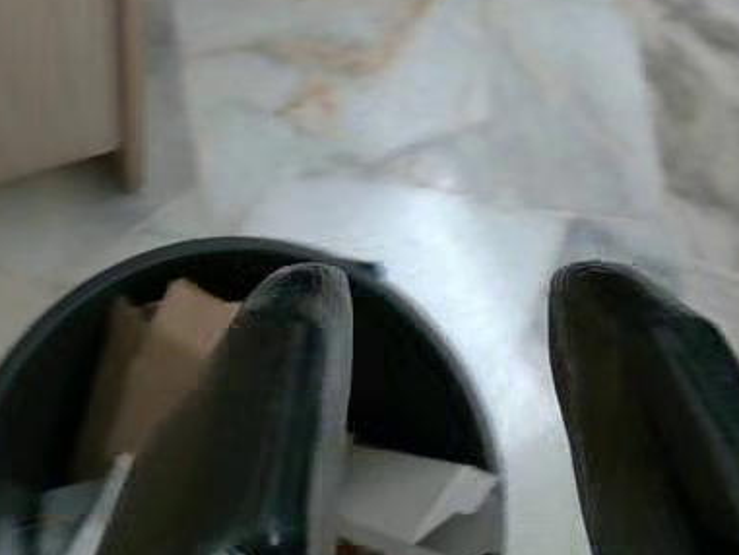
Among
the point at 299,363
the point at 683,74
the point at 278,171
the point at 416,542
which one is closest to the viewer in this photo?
the point at 299,363

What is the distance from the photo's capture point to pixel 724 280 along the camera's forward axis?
2.969ft

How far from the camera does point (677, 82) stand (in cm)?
99.7

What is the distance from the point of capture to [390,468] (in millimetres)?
514

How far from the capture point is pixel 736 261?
0.919 m

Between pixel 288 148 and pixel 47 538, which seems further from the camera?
pixel 288 148

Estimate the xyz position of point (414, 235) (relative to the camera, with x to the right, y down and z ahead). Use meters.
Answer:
(0.047, -0.044, 0.825)

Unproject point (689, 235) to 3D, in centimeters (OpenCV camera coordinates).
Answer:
(37.6, -4.9, 91.5)

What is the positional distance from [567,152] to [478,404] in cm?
52.2

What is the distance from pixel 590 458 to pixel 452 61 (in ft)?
2.873

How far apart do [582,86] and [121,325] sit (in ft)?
2.260

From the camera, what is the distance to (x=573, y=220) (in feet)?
2.889

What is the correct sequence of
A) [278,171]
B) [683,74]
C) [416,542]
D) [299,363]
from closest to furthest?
[299,363] → [416,542] → [278,171] → [683,74]

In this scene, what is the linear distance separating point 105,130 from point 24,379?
287 millimetres

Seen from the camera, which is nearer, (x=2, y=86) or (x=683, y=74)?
(x=2, y=86)

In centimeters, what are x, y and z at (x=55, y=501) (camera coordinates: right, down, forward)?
(-20.3, 14.4, 52.1)

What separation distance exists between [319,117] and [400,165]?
0.335ft

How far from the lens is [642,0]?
1.032 m

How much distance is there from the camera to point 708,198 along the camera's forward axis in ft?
3.093

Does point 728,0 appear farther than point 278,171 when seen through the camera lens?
Yes

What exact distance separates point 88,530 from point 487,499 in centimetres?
25.3

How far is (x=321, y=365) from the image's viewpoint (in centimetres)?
7.3

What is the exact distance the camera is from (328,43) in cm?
87.8
